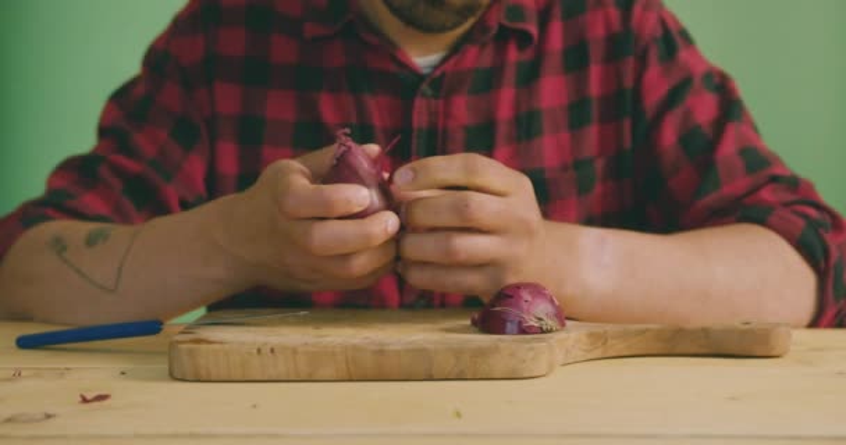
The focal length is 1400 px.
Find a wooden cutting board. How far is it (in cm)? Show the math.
Pixel: (429, 344)
Endpoints: (170, 348), (788, 340)
Apparent size = sqrt((788 - 170)^2 + (348 - 340)^2) = 618 px
Real size: about 40.3 cm
Distance = focal length * real size / apparent size = 1400 * 40.3 / 618 = 91.3 cm
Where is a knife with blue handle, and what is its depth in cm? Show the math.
Pixel: (121, 331)
Endpoints: (16, 342), (305, 312)
Apparent size = sqrt((305 - 16)^2 + (342 - 312)^2) = 291 px
Real size: about 20.6 cm
Distance = focal length * real size / apparent size = 1400 * 20.6 / 291 = 99.1 cm
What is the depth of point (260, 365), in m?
0.906
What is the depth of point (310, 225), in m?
1.027
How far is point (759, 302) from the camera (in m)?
1.153
